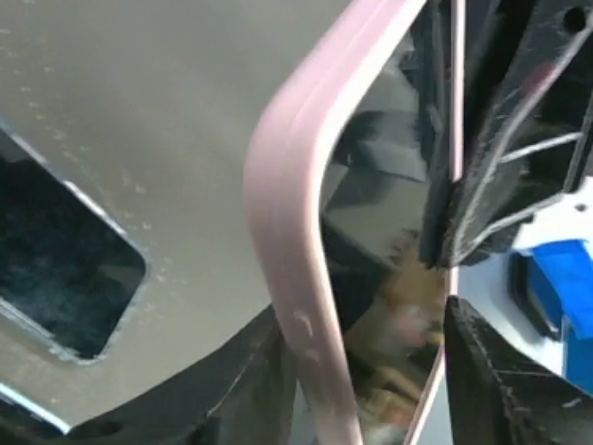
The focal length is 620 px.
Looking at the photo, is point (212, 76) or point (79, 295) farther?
point (212, 76)

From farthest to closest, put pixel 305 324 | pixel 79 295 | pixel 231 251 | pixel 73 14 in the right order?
pixel 231 251, pixel 73 14, pixel 79 295, pixel 305 324

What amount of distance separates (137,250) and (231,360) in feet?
0.904

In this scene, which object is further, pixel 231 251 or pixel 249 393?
pixel 231 251

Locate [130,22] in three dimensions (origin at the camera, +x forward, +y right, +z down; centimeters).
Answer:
(40.3, -10.4, -12.6)

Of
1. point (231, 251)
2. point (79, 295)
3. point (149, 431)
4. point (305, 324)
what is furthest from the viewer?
point (231, 251)

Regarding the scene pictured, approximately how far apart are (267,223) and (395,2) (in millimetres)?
44

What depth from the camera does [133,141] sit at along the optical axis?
38.8 cm

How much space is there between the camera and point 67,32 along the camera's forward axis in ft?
1.200

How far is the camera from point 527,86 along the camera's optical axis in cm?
17.1

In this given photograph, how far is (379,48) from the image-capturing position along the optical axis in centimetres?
9.5

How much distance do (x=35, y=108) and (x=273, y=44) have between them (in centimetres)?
22.9

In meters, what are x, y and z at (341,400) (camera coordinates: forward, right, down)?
(0.120, 0.009, 0.035)

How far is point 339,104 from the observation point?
0.088 metres

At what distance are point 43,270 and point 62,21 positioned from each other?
5.72 inches

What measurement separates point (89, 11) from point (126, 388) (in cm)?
22.1

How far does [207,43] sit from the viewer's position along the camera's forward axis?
1.495ft

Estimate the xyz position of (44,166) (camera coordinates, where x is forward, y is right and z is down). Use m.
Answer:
(0.333, -0.128, -0.029)

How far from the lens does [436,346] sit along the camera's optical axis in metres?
0.183

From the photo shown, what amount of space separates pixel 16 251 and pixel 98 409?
0.094m

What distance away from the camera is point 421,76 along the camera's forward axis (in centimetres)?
12.9

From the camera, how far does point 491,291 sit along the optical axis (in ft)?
2.580

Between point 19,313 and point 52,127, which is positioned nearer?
point 19,313
